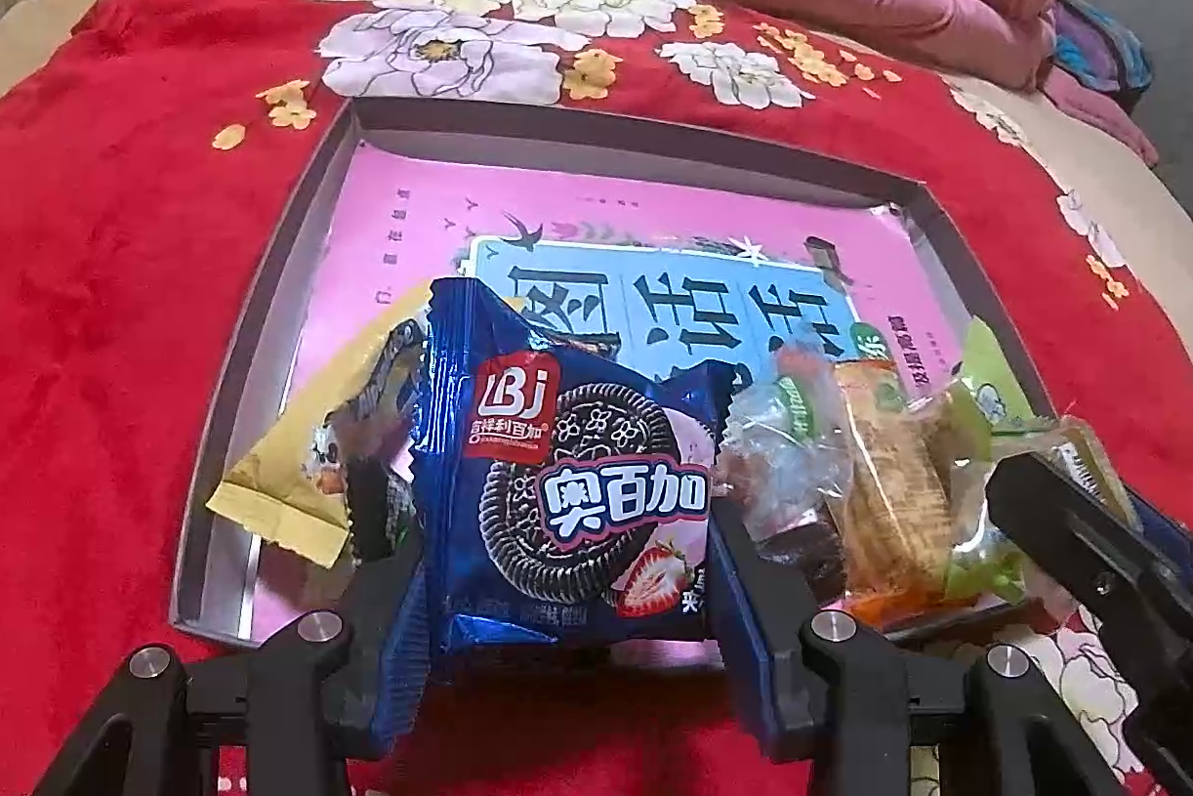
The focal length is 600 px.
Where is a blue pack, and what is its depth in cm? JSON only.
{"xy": [559, 473], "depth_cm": 9.9}
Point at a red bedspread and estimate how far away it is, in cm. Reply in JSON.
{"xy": [66, 376], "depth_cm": 15.9}
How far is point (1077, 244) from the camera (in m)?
0.351
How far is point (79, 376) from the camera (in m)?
0.161
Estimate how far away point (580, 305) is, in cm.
22.4
